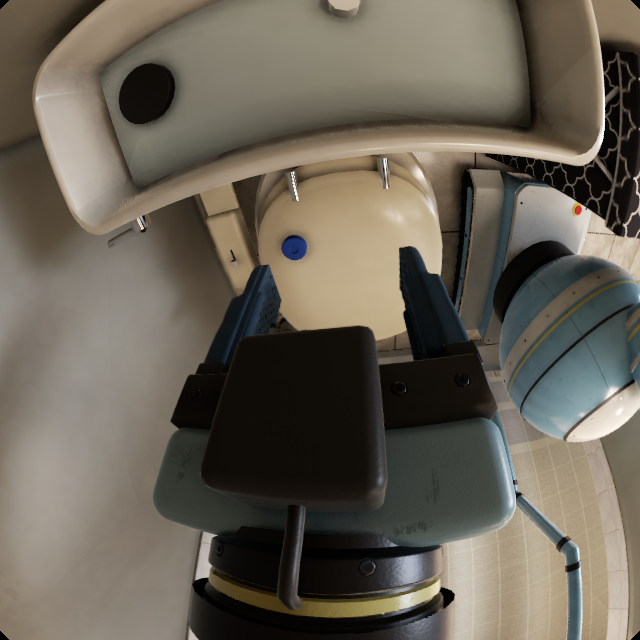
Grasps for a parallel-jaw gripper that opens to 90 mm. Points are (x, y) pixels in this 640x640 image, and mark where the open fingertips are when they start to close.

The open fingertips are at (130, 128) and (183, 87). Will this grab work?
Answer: No

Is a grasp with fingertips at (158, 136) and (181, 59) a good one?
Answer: No

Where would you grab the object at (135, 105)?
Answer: [[137, 128], [162, 58]]

